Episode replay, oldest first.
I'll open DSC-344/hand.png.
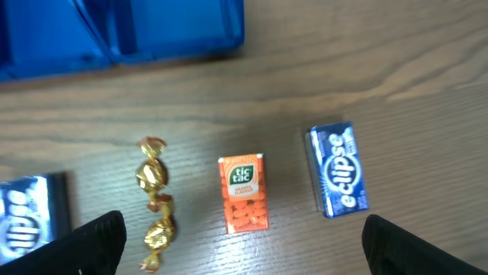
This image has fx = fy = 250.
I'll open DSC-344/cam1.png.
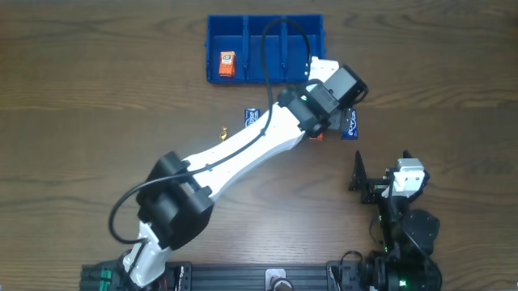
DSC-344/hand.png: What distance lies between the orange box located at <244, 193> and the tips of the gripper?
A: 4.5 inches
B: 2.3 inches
A: 4.5 inches
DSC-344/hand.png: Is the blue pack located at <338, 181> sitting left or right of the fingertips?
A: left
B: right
B: right
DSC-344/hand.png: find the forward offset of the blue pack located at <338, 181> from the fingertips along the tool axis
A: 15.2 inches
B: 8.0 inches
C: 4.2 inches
C: 4.2 inches
